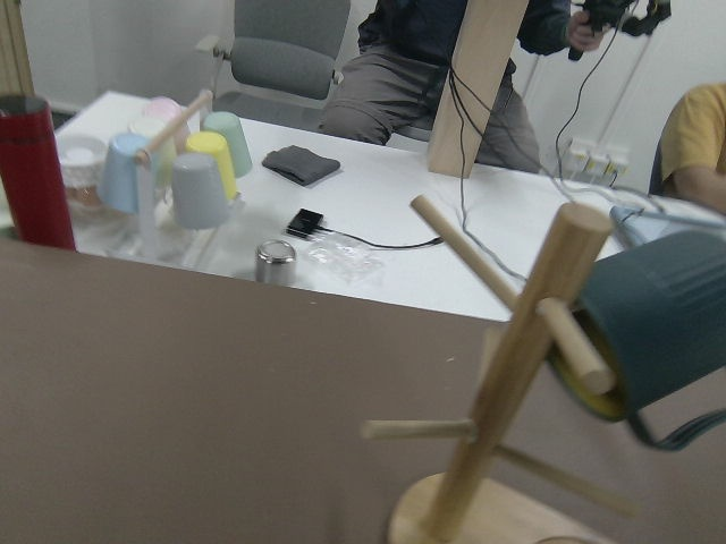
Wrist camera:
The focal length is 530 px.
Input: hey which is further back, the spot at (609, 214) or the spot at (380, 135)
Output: spot at (380, 135)
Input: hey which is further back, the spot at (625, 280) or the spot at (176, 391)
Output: spot at (176, 391)
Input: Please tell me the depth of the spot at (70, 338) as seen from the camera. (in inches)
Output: 19.4
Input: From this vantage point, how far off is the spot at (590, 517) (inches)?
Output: 17.4
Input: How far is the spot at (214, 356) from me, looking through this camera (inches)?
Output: 19.9
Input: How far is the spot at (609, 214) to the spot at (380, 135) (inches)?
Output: 22.7
